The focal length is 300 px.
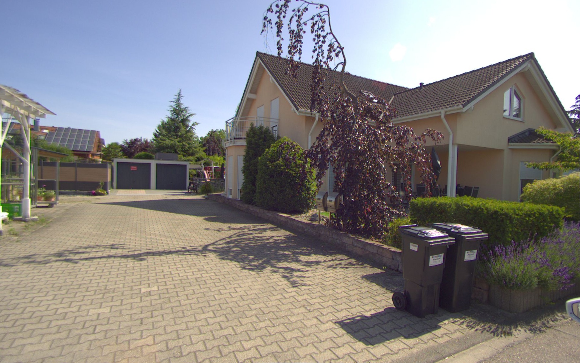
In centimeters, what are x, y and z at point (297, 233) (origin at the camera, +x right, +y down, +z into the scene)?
(12, 120, 751)

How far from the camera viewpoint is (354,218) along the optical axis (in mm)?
7213

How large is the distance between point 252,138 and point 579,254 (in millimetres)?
10192

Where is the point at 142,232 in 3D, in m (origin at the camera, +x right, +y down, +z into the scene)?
(-3.52, 1.09, 6.98)

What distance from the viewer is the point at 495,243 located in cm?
378

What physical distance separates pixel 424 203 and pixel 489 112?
989 centimetres

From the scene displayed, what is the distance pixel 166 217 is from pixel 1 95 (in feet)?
15.0

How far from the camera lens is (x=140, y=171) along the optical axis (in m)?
25.8

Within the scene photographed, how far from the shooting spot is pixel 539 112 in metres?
14.1

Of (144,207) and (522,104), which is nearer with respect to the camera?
(144,207)

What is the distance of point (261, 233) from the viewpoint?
24.0 feet

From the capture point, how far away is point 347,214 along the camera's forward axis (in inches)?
264

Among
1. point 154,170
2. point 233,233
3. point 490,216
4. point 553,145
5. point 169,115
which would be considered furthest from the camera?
point 169,115

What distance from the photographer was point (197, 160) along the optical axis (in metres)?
35.7

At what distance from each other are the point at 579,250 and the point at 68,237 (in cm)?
872

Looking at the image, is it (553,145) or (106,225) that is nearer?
(106,225)

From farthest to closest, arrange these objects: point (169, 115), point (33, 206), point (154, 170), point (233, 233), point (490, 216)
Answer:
point (169, 115) > point (154, 170) > point (33, 206) > point (233, 233) > point (490, 216)

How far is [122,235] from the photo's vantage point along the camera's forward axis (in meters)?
6.50

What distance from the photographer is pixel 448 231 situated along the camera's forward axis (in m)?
3.33

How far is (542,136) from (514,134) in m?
1.10

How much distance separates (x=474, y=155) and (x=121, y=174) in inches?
1002

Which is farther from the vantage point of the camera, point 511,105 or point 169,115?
point 169,115

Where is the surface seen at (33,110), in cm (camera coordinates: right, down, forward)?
(-676, -183, 778)
